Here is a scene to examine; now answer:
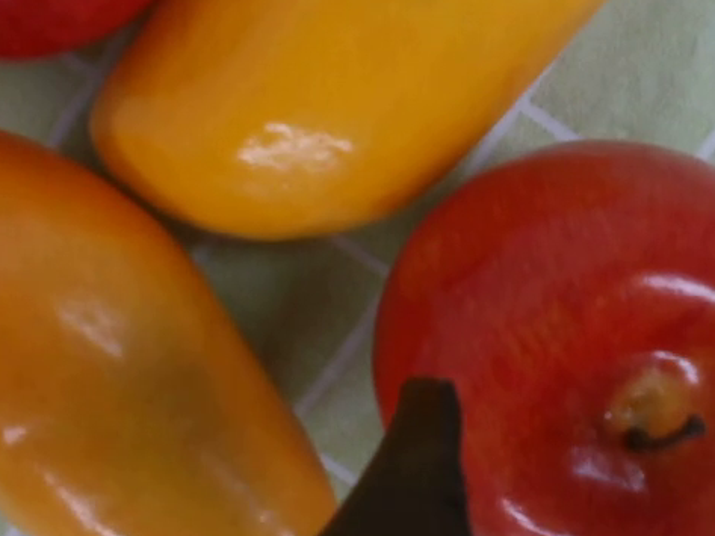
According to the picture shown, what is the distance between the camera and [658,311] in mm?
139

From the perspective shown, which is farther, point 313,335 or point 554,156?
point 313,335

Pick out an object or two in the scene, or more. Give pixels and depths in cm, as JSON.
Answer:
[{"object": "red apple", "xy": [606, 358], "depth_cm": 14.1}]

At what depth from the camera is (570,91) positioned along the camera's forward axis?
7.54 inches

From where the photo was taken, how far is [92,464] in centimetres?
16.2

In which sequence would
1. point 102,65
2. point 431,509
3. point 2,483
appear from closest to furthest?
point 431,509 → point 2,483 → point 102,65

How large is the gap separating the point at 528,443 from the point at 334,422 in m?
0.08

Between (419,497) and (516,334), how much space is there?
0.07 m

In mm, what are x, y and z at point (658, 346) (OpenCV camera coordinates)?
(47, 12, 140)

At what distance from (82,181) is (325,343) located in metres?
0.07

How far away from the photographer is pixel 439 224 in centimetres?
15.9

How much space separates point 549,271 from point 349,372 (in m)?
0.08

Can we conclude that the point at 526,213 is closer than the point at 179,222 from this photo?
Yes

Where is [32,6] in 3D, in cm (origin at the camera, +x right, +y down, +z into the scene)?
(-5.5, -4.4, 15.7)

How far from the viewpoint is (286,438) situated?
6.99 inches

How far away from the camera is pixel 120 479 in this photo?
0.16 meters

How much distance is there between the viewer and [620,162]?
0.15 metres

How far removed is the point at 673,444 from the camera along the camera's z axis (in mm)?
143
